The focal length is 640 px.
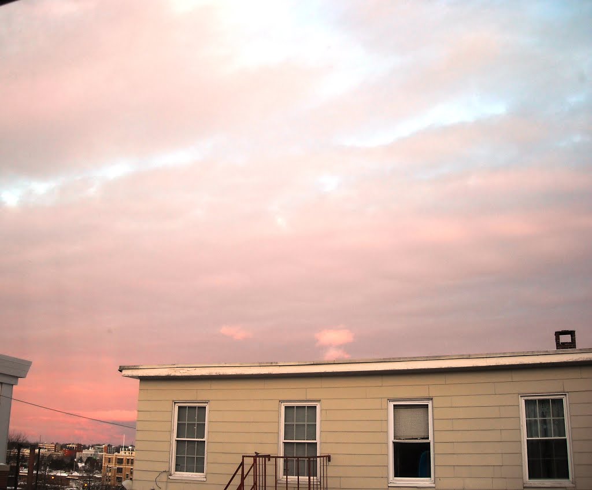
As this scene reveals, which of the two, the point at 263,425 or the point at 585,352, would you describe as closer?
the point at 585,352

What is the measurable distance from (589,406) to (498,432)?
1642 millimetres

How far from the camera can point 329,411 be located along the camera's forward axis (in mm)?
13016

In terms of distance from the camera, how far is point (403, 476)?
1219 cm

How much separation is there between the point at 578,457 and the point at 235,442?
666 centimetres

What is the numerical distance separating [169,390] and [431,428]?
580cm

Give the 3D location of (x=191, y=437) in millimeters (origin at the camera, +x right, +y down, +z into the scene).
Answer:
(-2278, 4179, 13922)

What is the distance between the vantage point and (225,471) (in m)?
13.4

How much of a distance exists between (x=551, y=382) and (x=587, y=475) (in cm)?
162

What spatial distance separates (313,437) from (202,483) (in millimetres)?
2580

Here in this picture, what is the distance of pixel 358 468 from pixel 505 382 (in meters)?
3.26

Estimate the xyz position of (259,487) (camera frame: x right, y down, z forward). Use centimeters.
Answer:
(-72, 486, 1284)

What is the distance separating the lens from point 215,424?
13.8 metres

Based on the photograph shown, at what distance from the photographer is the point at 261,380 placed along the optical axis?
13688 millimetres

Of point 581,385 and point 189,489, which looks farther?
point 189,489

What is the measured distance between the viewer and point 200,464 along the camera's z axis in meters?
13.7

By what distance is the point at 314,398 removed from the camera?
43.2ft

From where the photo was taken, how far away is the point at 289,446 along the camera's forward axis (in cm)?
1315

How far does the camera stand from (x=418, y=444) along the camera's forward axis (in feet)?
40.2

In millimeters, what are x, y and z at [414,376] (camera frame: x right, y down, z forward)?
(2317, 2572, 12570)
